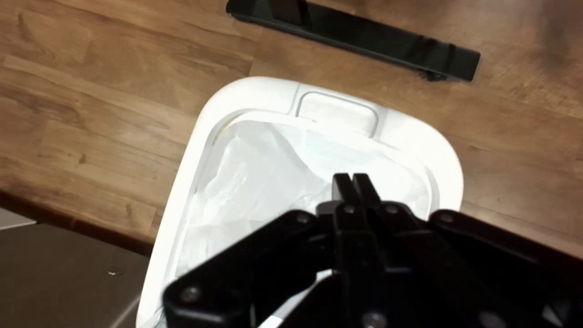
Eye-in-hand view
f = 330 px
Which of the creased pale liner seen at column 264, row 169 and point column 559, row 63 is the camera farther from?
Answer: point column 559, row 63
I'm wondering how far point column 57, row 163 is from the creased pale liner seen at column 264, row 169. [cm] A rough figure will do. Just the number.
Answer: 97
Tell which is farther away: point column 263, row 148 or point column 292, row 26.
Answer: point column 292, row 26
